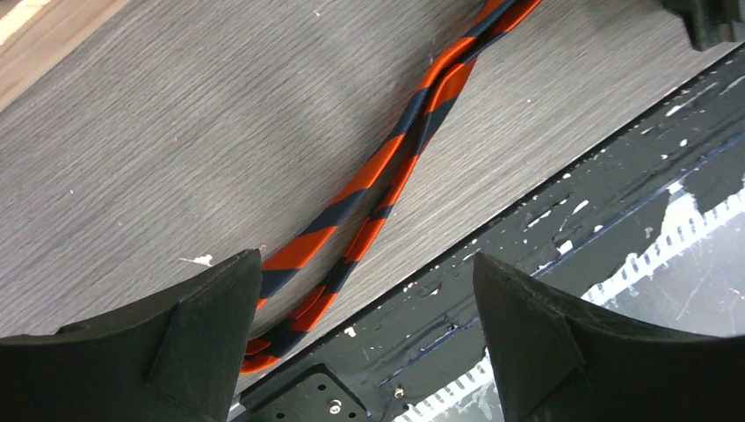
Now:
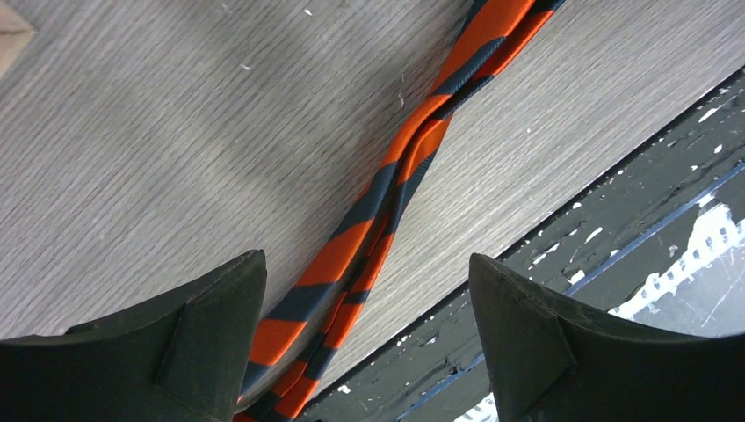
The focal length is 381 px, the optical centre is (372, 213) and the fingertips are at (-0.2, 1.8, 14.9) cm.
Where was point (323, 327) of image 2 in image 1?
[344, 251]
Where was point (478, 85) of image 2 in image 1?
[493, 38]
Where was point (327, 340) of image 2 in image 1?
[344, 265]
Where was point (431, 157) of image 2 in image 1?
[452, 101]
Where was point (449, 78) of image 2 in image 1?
[474, 27]
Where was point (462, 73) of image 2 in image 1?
[485, 22]
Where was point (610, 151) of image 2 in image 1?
[594, 130]
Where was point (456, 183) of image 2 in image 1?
[467, 138]
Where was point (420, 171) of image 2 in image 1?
[442, 111]
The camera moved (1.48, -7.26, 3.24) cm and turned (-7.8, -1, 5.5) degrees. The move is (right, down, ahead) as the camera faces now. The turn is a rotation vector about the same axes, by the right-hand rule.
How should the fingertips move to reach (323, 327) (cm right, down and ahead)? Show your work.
Match in image 1: (344, 251)
Lens distortion: small
With the camera's turn undone = (344, 251) rotated by (7.8, 1, -5.5) degrees = (352, 201)
Shift in y = 201 - 327 = -126 px
Pixels from centre = 201 - 213 = -12 px
Depth = (focal length * move down - pixels from centre * move ahead) / shift = (381 * (-7.26) - (-12) * 3.24) / (-126) = (-2766.06 - (-38.88)) / (-126) = -2727.18 / (-126) = 21.6 cm
Right of the camera = (x - centre x) * depth / focal length = (323 - 372) * 21.6 / 381 = -2.8 cm
Down from the camera = (y - centre y) * depth / focal length = (327 - 213) * 21.6 / 381 = 6.5 cm
Offset = (right, down, depth) - fingertips = (-2.8, 6.5, 21.6) - (-0.2, 1.8, 14.9) = (-2.6, 4.7, 6.7) cm
Between the fingers? no
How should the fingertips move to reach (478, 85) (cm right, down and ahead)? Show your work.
Match in image 1: (493, 38)
Lens distortion: small
With the camera's turn undone = (493, 38) rotated by (7.8, 1, -5.5) degrees = (489, -43)
Shift in y = -43 - 85 = -128 px
Pixels from centre = -43 - 213 = -256 px
Depth = (focal length * move down - pixels from centre * move ahead) / shift = (381 * (-7.26) - (-256) * 3.24) / (-128) = (-2766.06 - (-829.44)) / (-128) = -1936.62 / (-128) = 15.1 cm
Right of the camera = (x - centre x) * depth / focal length = (478 - 372) * 15.1 / 381 = 4.2 cm
Down from the camera = (y - centre y) * depth / focal length = (85 - 213) * 15.1 / 381 = -5.1 cm
Offset = (right, down, depth) - fingertips = (4.2, -5.1, 15.1) - (-0.2, 1.8, 14.9) = (4.4, -6.9, 0.2) cm
Between the fingers? no
